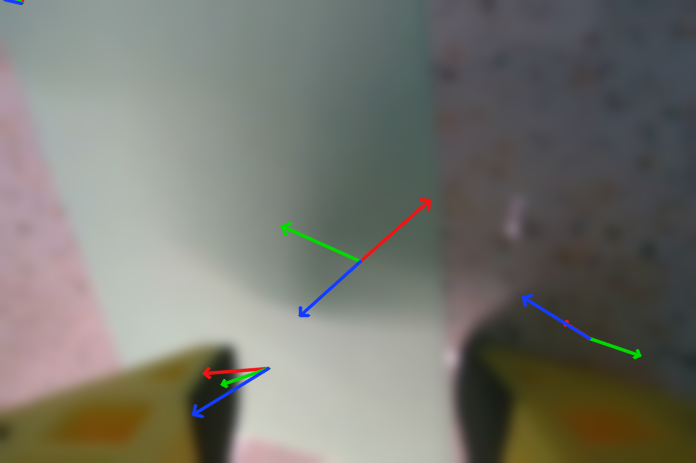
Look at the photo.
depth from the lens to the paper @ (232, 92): 0.09m
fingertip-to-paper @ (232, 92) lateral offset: 0.02m to the left
